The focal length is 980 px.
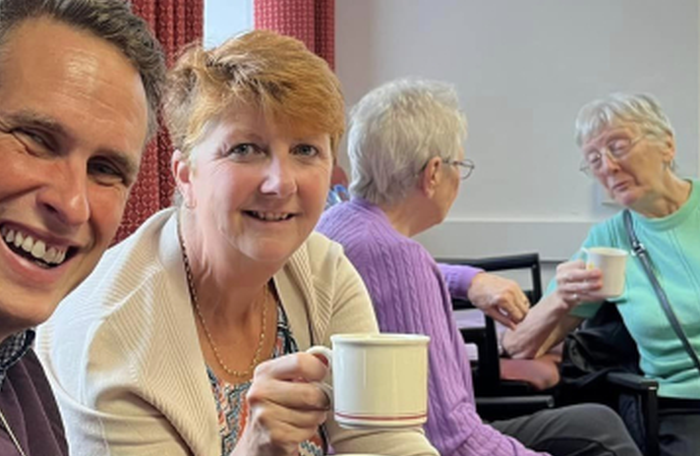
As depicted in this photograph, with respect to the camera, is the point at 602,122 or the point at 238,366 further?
the point at 602,122

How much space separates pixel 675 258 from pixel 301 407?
1972 mm

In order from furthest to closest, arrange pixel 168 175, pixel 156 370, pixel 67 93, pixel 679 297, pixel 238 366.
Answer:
pixel 679 297, pixel 168 175, pixel 238 366, pixel 156 370, pixel 67 93

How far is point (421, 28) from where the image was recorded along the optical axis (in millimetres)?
4442

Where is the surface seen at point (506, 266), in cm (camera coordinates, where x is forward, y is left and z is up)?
(379, -58, -15)

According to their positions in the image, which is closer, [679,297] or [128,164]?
[128,164]

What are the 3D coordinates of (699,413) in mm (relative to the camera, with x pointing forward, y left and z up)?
(2754, -929, -502)

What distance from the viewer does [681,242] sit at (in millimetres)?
2866

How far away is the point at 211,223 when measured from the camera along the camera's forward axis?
4.91 feet

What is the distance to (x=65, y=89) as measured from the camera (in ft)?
2.87

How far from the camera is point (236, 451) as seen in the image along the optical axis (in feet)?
3.86

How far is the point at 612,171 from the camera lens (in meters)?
2.95

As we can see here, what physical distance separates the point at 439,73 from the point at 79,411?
3.35 metres

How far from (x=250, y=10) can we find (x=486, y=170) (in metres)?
1.25

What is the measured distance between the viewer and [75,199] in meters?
0.88

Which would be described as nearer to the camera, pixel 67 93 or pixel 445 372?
pixel 67 93

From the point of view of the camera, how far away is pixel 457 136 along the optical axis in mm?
2305

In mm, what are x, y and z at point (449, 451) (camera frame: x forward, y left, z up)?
(1966, -192, -442)

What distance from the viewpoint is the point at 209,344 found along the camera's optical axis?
1.51 meters

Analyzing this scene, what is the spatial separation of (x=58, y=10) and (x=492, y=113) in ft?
11.9

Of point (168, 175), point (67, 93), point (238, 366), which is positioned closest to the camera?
point (67, 93)

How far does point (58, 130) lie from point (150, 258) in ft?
2.06

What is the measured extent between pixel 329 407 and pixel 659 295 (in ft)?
6.22
